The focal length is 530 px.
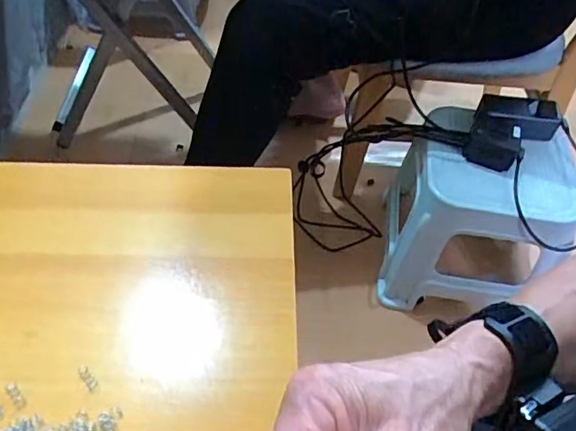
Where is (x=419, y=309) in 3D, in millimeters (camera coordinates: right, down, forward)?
(238, 170, 962)

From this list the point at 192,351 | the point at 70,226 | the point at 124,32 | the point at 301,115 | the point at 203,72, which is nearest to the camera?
the point at 192,351

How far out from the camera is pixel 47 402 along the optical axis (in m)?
0.35

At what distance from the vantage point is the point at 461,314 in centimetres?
94.3

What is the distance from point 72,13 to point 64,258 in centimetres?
126.0

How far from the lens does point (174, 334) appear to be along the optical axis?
1.263ft

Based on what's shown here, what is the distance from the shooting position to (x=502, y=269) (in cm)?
105.2

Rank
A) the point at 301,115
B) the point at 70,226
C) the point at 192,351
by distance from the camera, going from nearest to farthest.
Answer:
the point at 192,351, the point at 70,226, the point at 301,115

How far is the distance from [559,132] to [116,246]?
75.7 centimetres

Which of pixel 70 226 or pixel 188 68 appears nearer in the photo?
pixel 70 226

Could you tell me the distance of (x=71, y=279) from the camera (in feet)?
1.34

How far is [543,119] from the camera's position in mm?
886

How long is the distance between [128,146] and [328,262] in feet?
1.95

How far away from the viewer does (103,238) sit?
0.43m

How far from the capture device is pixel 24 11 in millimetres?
1315

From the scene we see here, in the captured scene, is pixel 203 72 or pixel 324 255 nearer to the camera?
pixel 324 255

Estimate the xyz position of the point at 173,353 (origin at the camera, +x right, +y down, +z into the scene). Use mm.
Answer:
(-80, 96, 376)

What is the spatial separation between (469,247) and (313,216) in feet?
1.04

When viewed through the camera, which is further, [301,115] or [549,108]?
[301,115]

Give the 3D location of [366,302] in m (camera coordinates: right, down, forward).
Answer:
(0.145, 0.160, 0.979)

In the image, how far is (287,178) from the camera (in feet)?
1.60

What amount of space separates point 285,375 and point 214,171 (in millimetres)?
211

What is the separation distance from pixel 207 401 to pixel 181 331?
5.6 centimetres
